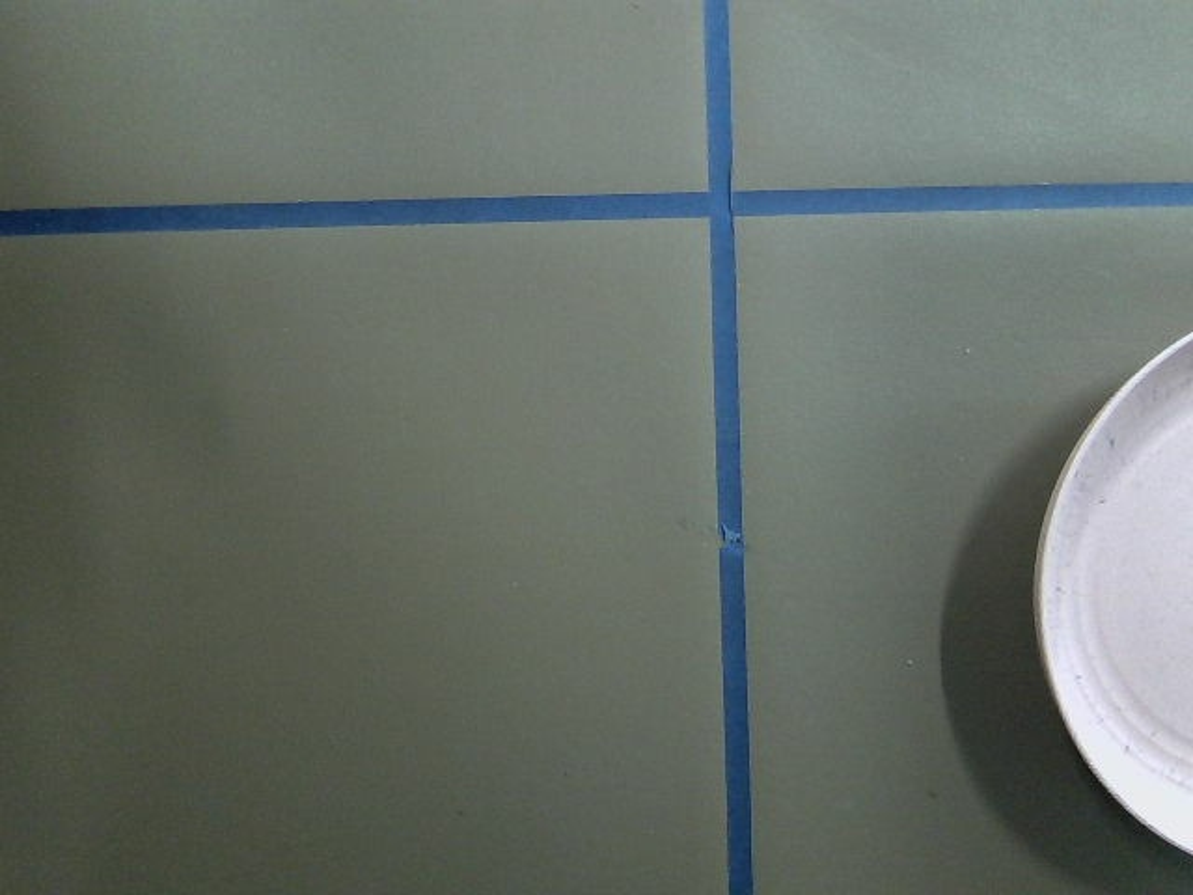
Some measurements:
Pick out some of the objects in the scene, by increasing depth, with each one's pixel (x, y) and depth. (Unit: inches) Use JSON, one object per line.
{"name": "blue tape", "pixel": [73, 220], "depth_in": 13.4}
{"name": "blue tape", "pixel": [720, 47], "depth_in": 13.6}
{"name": "white plate", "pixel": [1115, 558], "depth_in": 13.8}
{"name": "blue tape", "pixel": [1089, 194], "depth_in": 13.9}

